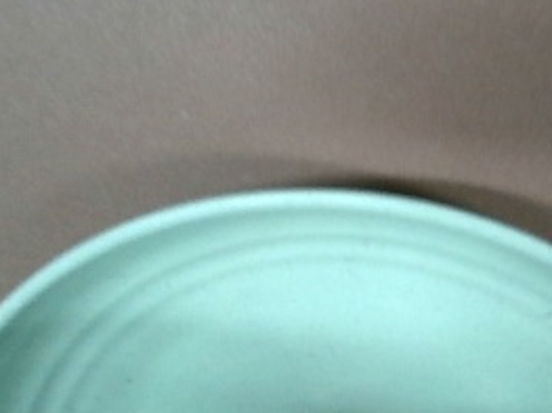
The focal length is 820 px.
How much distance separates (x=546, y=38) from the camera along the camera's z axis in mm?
158

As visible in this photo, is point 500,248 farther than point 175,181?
No

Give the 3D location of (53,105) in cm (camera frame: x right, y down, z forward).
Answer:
(-4.7, -2.1, 18.7)

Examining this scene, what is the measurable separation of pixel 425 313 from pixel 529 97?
50 mm

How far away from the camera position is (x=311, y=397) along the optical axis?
18.6cm

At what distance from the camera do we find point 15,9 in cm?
18.4

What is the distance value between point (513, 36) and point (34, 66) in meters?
0.101

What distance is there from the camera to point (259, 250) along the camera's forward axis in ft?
0.567

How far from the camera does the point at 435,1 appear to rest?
16.2cm

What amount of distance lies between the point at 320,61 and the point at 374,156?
2.2cm

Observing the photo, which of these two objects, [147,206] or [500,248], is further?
[147,206]

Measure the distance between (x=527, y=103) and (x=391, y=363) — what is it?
0.209 ft

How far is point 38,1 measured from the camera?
0.597ft

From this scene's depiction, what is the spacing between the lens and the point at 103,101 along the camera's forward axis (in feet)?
0.604

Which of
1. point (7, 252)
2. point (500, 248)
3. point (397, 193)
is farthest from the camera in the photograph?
point (7, 252)

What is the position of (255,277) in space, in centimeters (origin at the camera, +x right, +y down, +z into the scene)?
(-0.4, 1.6, 17.8)

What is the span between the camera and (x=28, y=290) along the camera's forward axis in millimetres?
173

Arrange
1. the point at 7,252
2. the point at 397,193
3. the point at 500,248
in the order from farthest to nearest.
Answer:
the point at 7,252 → the point at 397,193 → the point at 500,248

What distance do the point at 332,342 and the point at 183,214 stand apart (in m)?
0.046

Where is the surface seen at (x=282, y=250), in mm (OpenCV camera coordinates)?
(2, 9, 172)

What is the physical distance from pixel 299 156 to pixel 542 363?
6.9cm

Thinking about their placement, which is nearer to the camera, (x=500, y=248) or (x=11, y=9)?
(x=500, y=248)

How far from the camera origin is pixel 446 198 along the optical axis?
17.1cm
